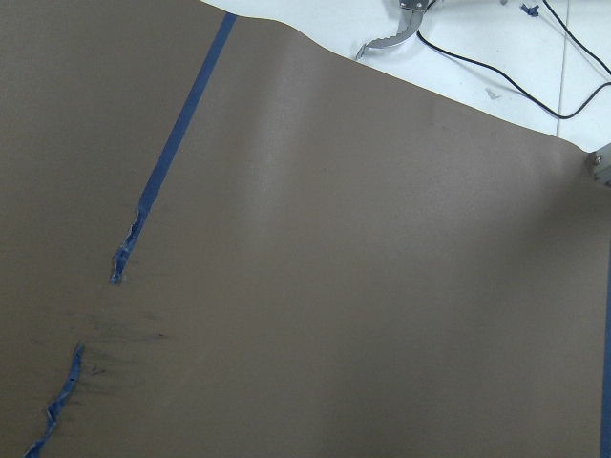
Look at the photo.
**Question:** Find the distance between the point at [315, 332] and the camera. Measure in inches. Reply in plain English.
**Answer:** Roughly 12.9 in from the viewpoint.

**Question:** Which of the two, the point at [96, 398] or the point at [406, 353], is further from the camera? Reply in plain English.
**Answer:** Looks like the point at [406, 353].

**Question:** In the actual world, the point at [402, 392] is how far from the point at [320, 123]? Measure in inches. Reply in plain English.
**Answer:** I get 8.9 in.

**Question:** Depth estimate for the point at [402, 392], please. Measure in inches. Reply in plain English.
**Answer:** Somewhere near 12.8 in.

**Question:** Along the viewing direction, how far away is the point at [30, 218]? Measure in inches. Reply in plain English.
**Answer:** Roughly 12.3 in.

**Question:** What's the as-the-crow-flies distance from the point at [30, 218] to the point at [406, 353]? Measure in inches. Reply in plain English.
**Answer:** 11.4 in or so.

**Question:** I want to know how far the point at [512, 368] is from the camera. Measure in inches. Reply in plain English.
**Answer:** Its depth is about 13.7 in.

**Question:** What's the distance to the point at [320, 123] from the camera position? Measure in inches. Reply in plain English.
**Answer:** I'd estimate 15.1 in.

